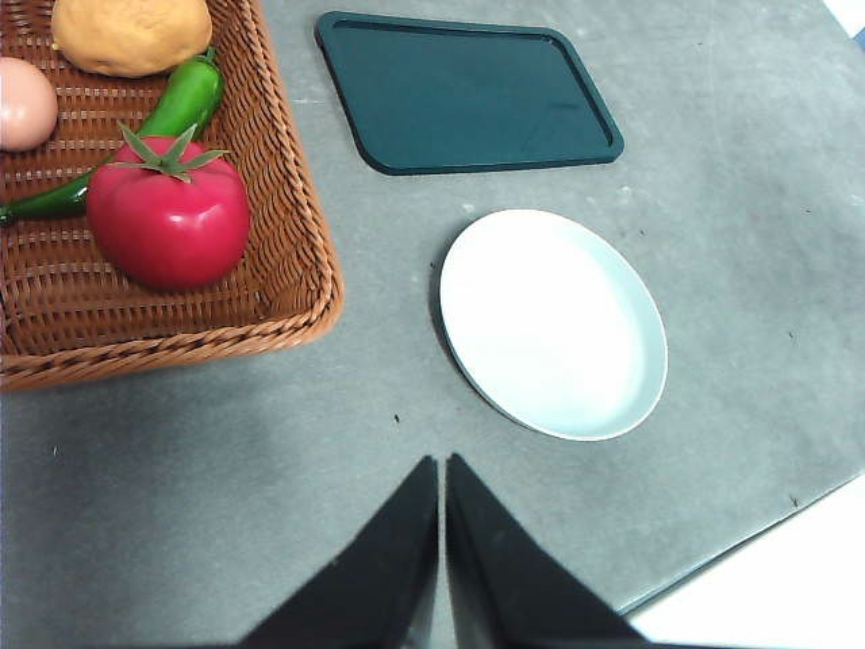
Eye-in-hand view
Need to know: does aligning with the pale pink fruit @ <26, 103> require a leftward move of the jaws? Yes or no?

yes

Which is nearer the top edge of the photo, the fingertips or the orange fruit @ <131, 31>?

the orange fruit @ <131, 31>

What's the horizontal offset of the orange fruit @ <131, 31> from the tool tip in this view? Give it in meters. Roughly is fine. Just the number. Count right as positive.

-0.18

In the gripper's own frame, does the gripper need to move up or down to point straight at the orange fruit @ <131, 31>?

up

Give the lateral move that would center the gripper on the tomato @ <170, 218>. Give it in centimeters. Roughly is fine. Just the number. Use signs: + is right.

-13

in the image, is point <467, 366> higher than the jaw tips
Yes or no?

yes

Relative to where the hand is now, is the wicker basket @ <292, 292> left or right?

left

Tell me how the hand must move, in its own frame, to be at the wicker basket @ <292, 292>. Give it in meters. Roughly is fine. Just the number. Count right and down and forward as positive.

(-0.09, 0.04, 0.23)

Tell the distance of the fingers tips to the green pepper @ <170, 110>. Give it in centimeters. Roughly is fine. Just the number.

34

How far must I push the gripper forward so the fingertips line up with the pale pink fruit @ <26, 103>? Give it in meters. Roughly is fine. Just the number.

0.25

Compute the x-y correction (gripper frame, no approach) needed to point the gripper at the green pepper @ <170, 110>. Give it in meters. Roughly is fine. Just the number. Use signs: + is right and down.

(-0.17, -0.06)

